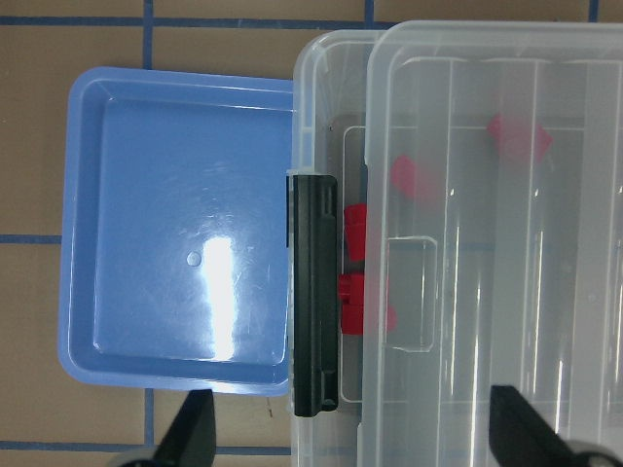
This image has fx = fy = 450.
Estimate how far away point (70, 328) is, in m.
0.479
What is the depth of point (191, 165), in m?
0.494
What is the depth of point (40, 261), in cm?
50.1
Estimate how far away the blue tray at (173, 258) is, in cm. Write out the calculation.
True size ≈ 33.2 cm
Edge pixels: (171, 388), (184, 73)
Apparent size = √((184 − 171)² + (388 − 73)²) = 315 px
Depth = focal length × true size ÷ apparent size = 450 × 33.2 ÷ 315 = 47.4 cm
